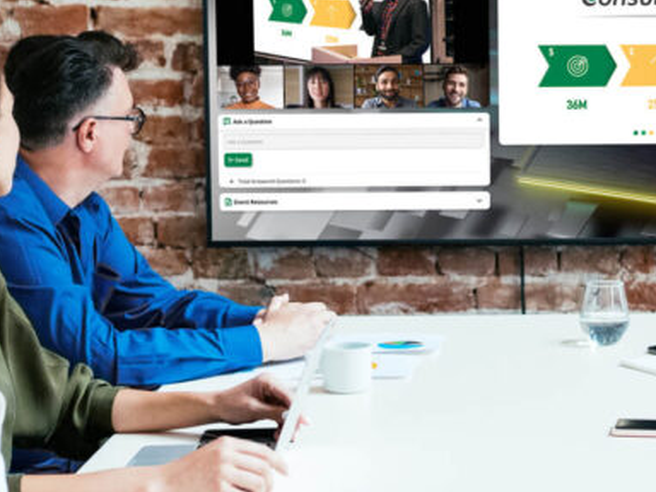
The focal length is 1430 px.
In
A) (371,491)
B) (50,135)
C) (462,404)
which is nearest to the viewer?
(371,491)

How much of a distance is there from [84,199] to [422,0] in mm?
1210

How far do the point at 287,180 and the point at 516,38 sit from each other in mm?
731

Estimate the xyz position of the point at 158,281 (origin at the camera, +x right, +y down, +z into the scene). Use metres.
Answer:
(-0.39, 0.08, 3.39)

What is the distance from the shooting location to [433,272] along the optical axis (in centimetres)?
406

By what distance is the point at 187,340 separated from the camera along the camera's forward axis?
105 inches

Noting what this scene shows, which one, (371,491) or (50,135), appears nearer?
(371,491)

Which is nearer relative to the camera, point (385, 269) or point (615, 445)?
point (615, 445)

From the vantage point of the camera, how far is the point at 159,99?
13.3 ft

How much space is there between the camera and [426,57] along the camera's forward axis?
3881 mm

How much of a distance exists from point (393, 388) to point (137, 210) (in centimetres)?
183

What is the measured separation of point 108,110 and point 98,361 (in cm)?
63

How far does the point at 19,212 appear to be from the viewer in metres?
2.71

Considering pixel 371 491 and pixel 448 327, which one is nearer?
pixel 371 491

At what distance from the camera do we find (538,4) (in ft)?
12.6

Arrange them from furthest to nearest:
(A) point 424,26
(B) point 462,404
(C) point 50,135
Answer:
(A) point 424,26 > (C) point 50,135 > (B) point 462,404

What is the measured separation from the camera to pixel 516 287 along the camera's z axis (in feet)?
13.2

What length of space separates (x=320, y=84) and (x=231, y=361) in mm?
1399

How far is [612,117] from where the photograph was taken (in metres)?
3.84

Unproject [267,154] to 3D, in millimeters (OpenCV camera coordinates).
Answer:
(-161, -247, 3937)

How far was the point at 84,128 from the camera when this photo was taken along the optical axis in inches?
118

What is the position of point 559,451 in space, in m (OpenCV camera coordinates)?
(0.32, 0.28, 1.92)

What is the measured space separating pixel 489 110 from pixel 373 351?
1.33 m
